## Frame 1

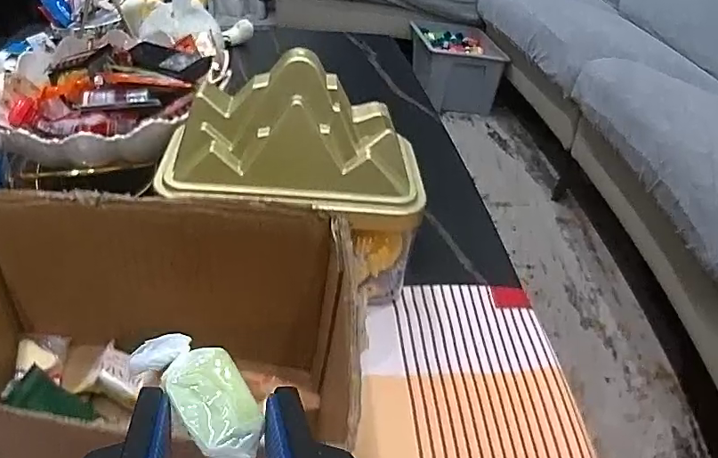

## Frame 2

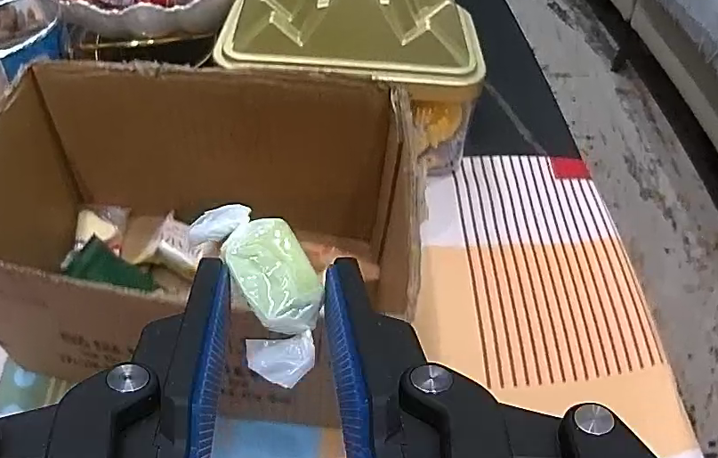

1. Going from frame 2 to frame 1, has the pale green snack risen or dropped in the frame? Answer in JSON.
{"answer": "dropped"}
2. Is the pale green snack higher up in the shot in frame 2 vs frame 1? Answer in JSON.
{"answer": "yes"}
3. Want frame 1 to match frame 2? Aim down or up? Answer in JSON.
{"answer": "down"}
